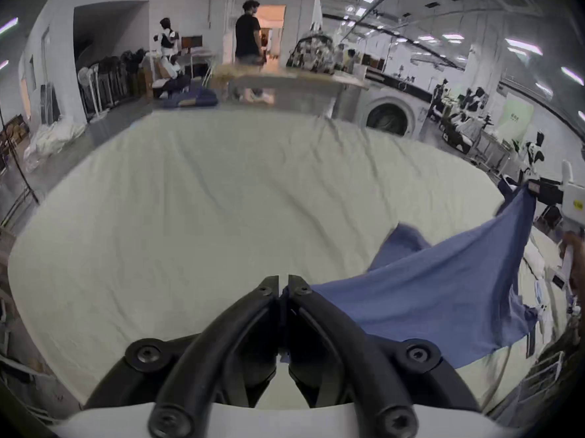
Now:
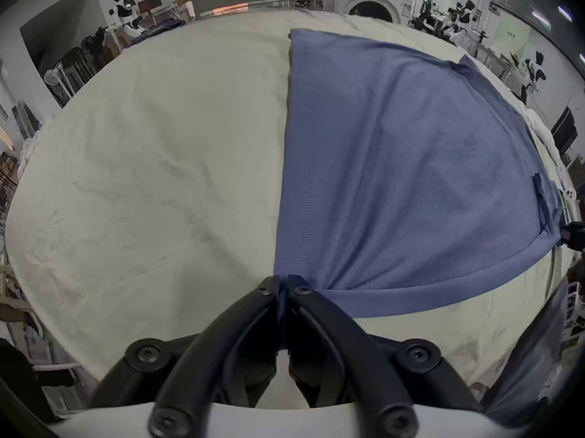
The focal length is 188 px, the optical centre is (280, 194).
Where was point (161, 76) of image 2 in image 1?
[191, 228]
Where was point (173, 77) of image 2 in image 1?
[204, 239]
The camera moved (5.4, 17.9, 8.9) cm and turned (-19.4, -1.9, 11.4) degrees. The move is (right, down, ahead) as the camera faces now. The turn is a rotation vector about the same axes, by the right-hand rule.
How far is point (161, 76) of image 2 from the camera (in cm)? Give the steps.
Same point in image 1: (191, 228)
Lens distortion: too large to triangulate
Estimated depth: about 23.2 cm
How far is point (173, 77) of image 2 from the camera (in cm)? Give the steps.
Same point in image 1: (204, 239)
Lens distortion: too large to triangulate
Estimated depth: about 22.5 cm
